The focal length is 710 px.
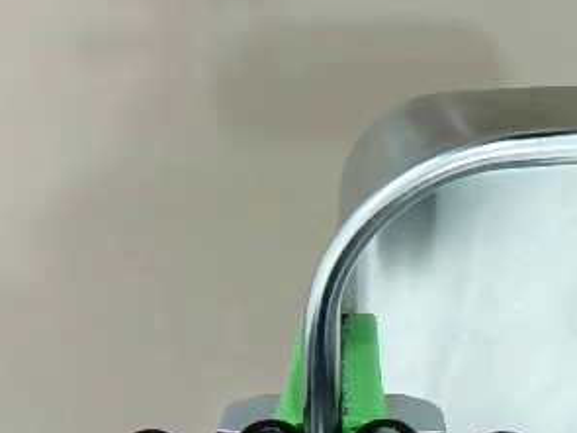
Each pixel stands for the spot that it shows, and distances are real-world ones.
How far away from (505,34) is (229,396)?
24.4 cm

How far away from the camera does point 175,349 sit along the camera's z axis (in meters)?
0.382

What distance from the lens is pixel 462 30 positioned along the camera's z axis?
0.328 m

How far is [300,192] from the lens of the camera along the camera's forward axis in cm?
35.4

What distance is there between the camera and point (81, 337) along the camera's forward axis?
0.383 meters

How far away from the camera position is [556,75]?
332 millimetres

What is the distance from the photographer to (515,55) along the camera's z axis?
1.084 feet

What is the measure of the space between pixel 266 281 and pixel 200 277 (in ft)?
0.115

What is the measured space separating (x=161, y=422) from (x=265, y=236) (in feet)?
0.427

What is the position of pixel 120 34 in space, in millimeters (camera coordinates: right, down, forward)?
(-83, -89, 335)

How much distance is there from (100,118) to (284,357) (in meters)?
0.159

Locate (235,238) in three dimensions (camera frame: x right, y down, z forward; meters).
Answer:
(-0.027, 0.011, 0.362)

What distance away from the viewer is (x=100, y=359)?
387mm

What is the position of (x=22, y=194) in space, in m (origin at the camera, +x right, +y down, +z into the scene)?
(-0.142, -0.010, 0.360)

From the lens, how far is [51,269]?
1.220 feet

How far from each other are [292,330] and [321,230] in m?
0.058

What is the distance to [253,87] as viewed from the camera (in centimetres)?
34.0

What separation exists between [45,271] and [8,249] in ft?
0.079
